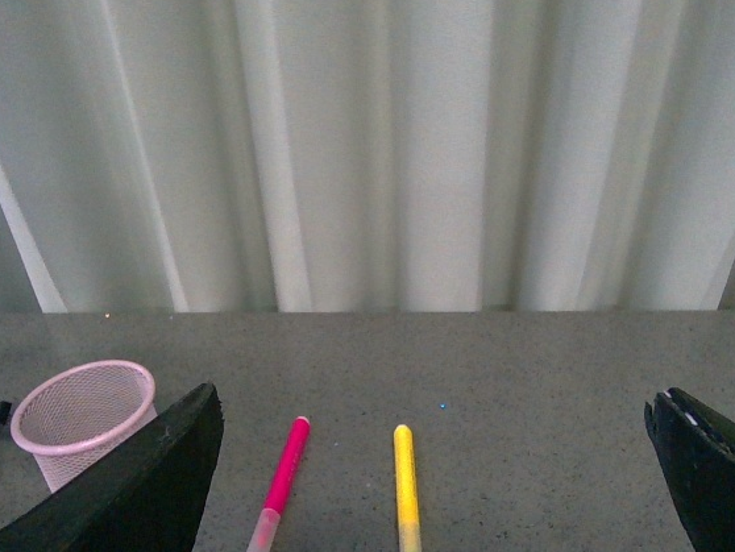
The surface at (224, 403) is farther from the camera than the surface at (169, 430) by 17 in.
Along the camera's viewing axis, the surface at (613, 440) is 18 in out.
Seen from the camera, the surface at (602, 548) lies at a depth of 14 in.
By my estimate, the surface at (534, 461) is 17 in from the camera.
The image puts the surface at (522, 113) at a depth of 22 in.
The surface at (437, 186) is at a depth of 23 in.
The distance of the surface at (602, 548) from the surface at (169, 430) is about 15 in.
